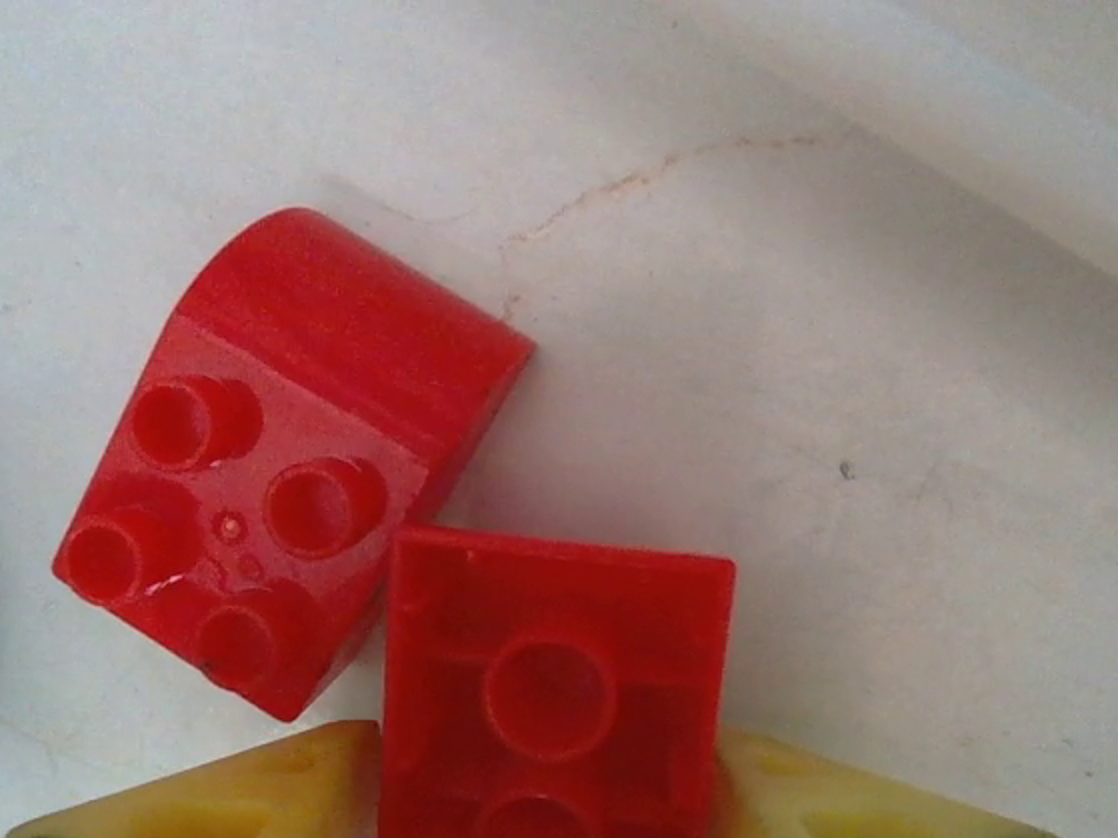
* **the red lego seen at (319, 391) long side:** 0.05 m
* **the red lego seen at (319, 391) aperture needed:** 0.03 m
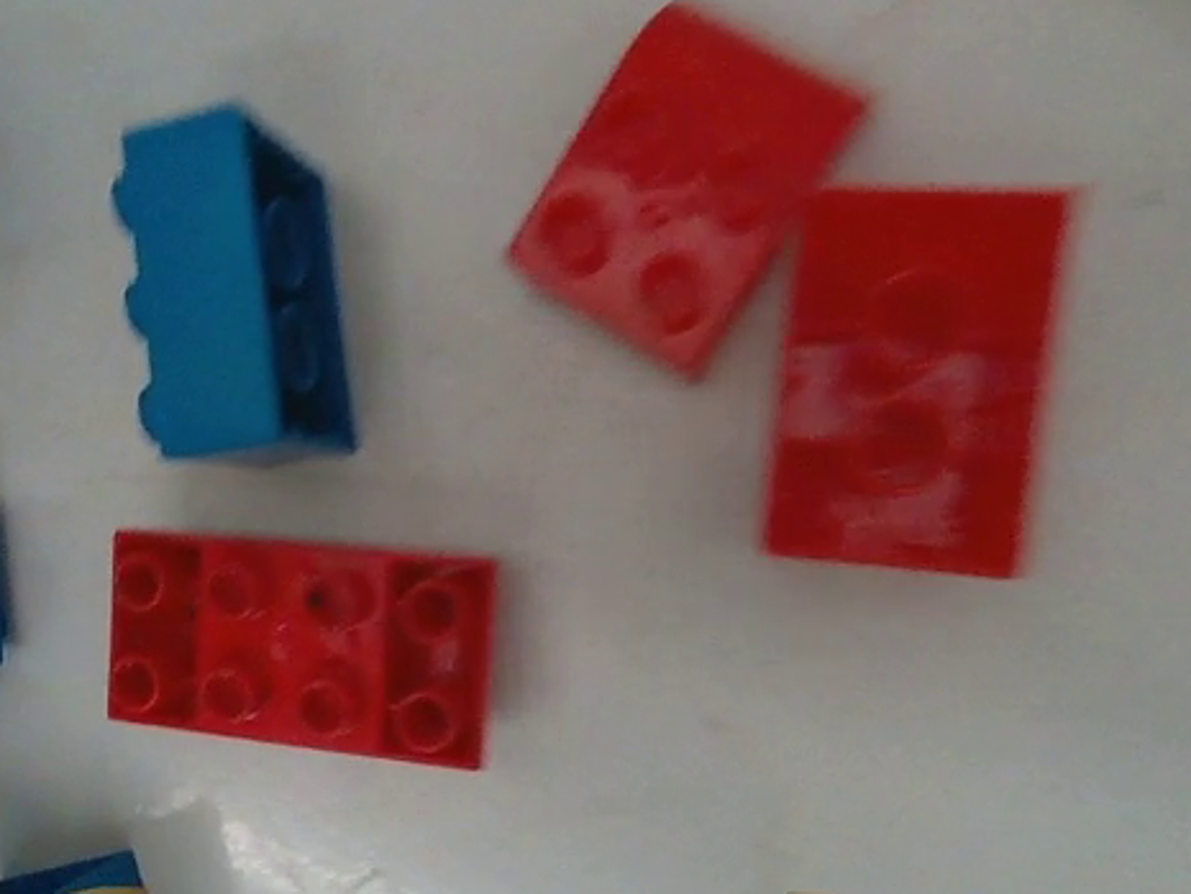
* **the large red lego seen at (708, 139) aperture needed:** 0.03 m
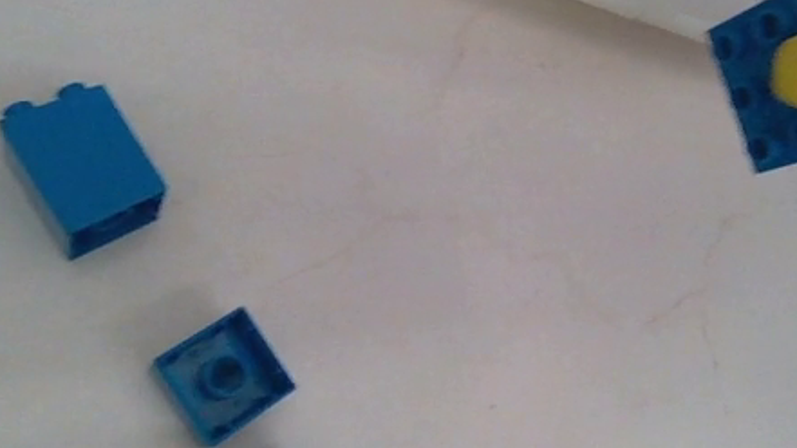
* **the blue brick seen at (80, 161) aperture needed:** 0.03 m
